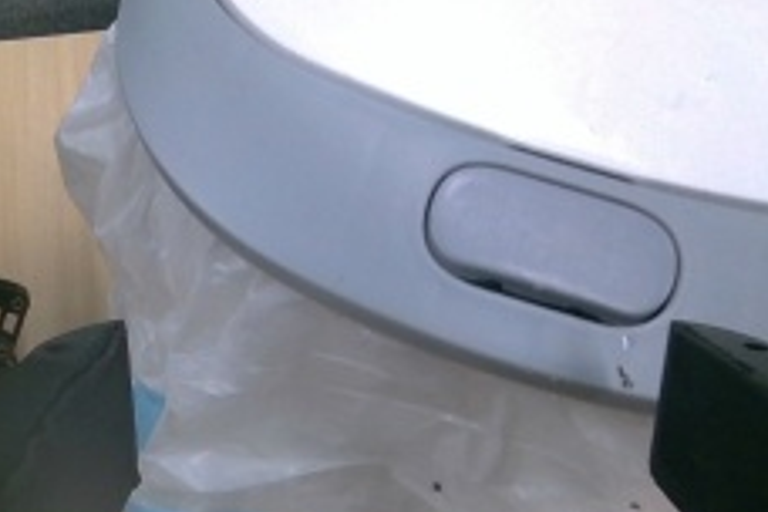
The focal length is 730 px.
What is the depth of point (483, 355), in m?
0.115
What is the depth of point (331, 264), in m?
0.118
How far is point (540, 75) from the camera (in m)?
0.133
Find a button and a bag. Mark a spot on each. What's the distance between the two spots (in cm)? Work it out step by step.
Button: pixel (537, 240), depth ≈ 11.8 cm
Bag: pixel (375, 480), depth ≈ 15.4 cm
Gap across the image ≈ 5.2 cm
Depth gap = 15.4 − 11.8 = 3.6 cm
Total distance = √(gap across the image² + depth gap²) = √(5.2² + 3.6²) = 6.3 cm
